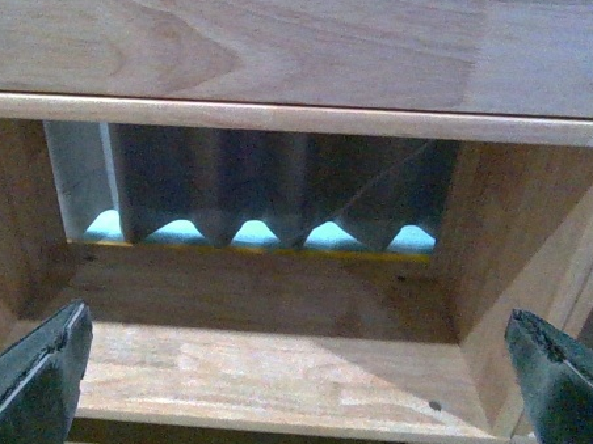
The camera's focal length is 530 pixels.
Tell me the distance between the camera and the spot at [484, 32]. Answer in m.
0.305 meters
Tell me the distance between the camera and the spot at [558, 400]. Answer in m.
0.092 meters
Tell me the distance between the camera and the spot at [470, 290]. Answer in m.
0.606 meters
Tell me the distance between the camera and the spot at [122, 409]. Answer in m.
0.547 meters
Tell me the distance between the camera and the spot at [253, 25]. Answer in m.
0.300 meters
